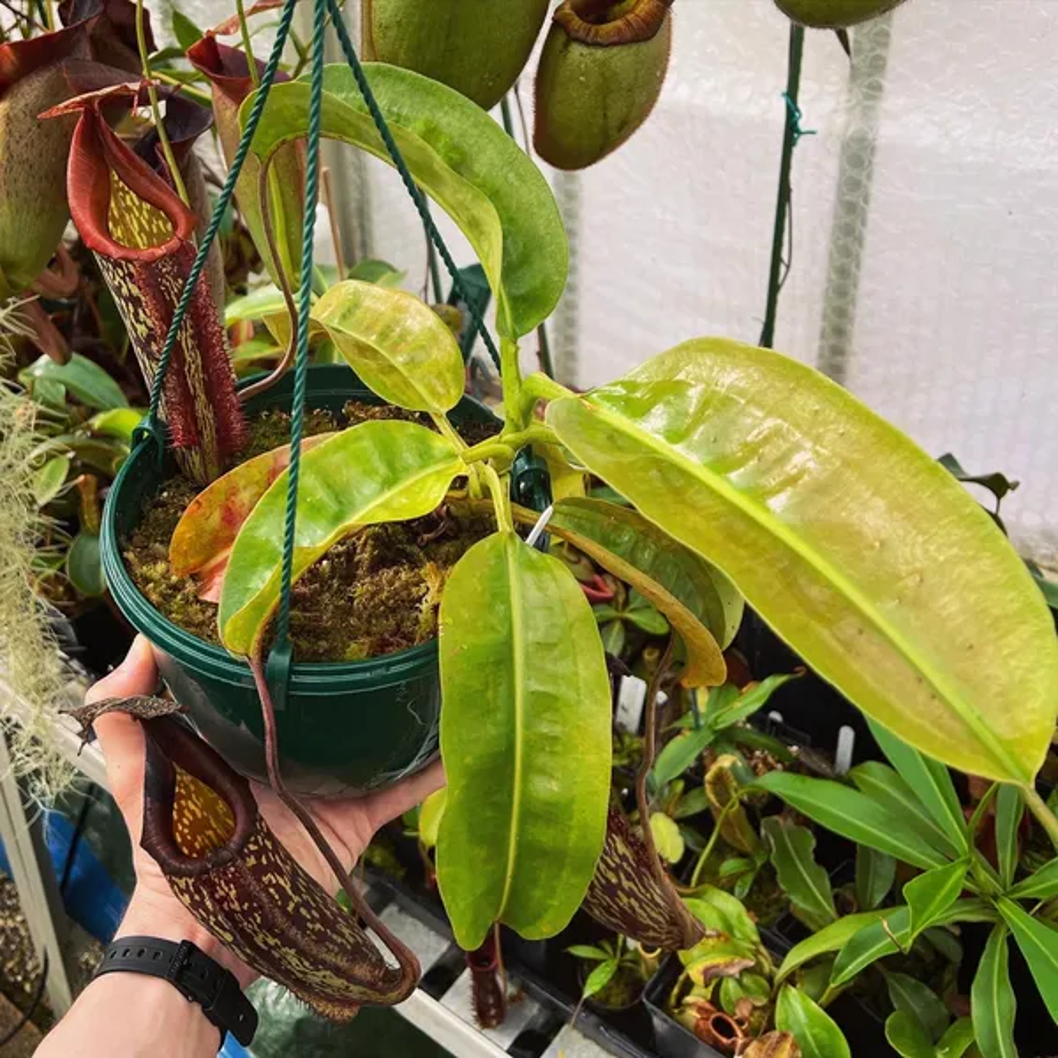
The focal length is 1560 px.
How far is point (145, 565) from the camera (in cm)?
67.6
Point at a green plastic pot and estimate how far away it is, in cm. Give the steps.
Pixel: (320, 697)
Opposite edges: (150, 447), (369, 789)
Size in the image = √((369 - 150)² + (789 - 447)²) = 406 px
Real size ≈ 16.7 cm
Depth = focal length × real size / size in the image = 1560 × 16.7 / 406 = 64.2 cm
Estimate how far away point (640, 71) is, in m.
0.67
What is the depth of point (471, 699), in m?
0.56
